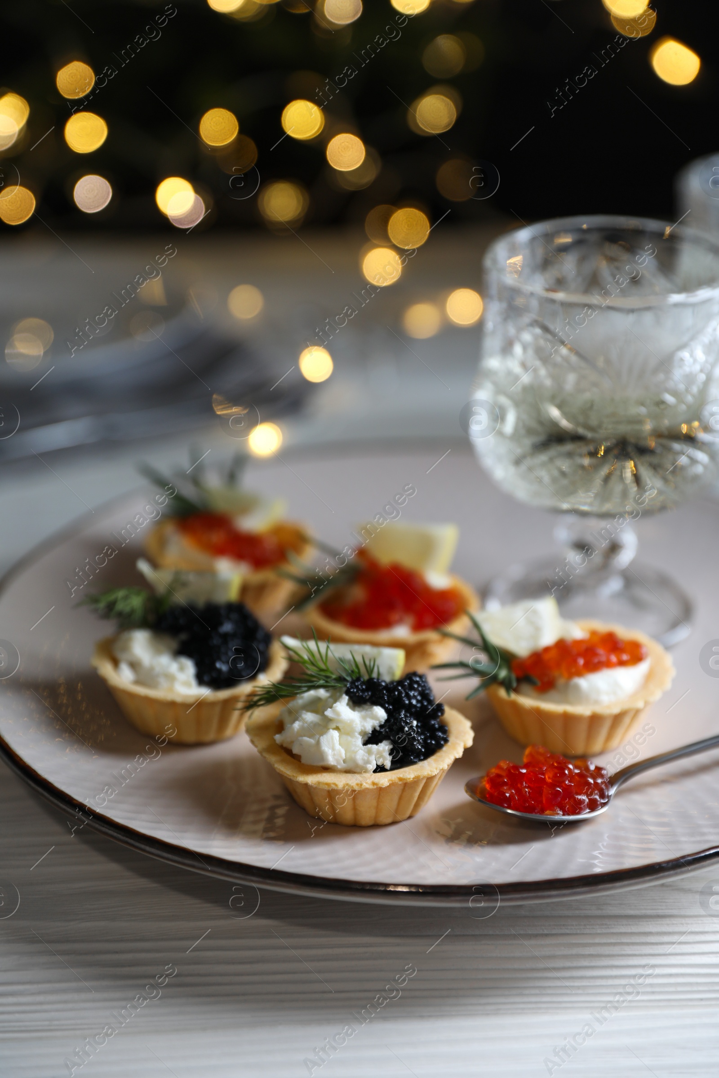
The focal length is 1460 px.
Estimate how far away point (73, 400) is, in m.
0.56
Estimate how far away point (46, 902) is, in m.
0.32
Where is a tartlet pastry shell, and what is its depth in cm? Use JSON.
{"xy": [359, 787], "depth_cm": 32.2}
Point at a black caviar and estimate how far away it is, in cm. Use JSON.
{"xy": [218, 642], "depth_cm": 36.9}
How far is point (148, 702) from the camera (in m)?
0.36
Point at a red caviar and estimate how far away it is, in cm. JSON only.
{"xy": [391, 599], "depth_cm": 40.3}
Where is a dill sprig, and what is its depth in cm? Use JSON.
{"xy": [312, 674], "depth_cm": 34.6}
